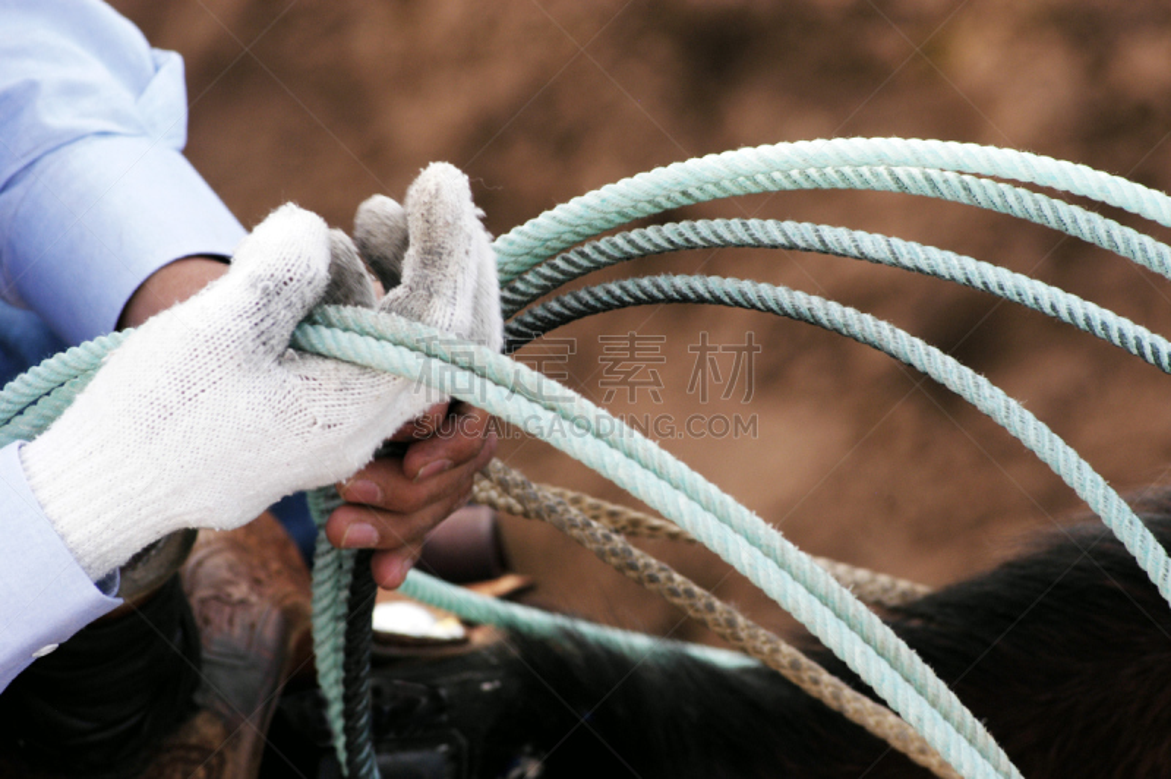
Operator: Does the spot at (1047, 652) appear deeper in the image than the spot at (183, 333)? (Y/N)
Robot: Y
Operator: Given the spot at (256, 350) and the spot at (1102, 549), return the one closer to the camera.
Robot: the spot at (256, 350)
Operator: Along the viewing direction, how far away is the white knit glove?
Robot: 43.8 cm
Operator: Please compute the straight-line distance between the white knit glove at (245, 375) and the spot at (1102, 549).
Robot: 38.3 cm
